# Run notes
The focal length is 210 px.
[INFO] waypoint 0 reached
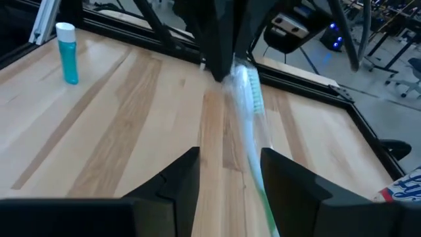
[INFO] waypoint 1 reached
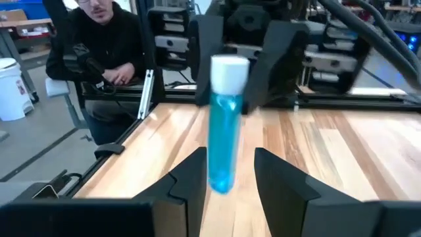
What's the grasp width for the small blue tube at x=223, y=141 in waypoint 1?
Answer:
2.0 centimetres.
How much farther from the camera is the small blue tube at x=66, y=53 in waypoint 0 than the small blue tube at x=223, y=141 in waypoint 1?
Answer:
18.7 centimetres.
